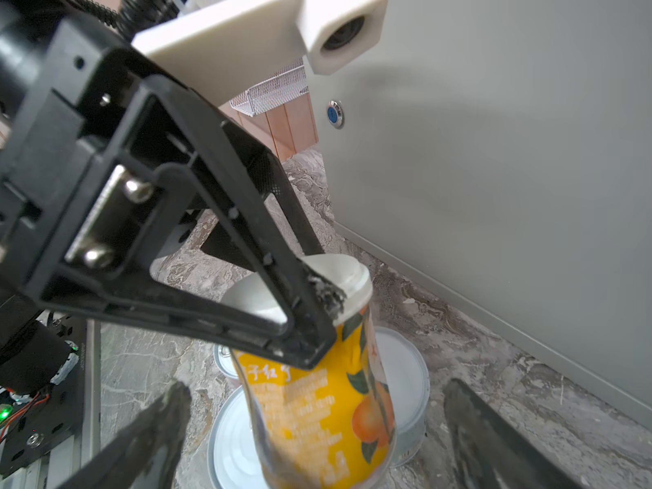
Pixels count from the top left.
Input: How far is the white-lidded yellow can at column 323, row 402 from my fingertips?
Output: 0.2 in away.
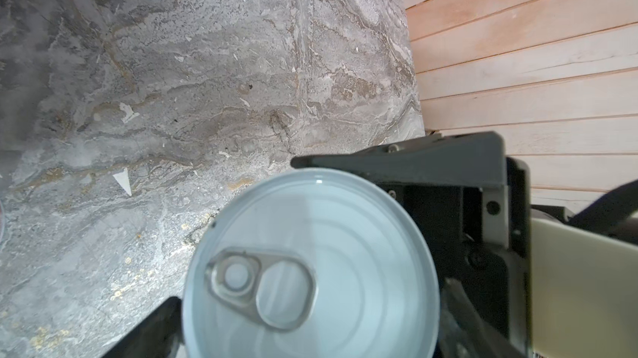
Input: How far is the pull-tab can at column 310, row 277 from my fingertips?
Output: 1.0 in away.
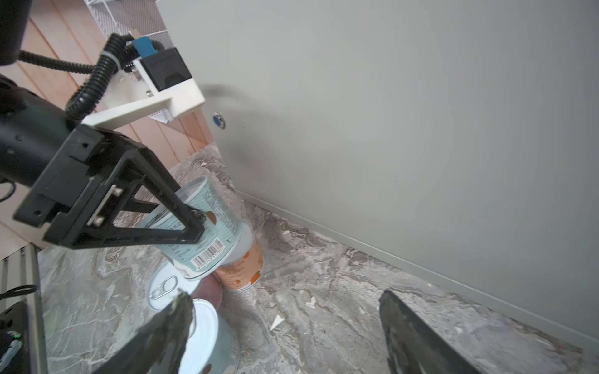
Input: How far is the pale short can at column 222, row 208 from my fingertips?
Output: 4.9 in away.
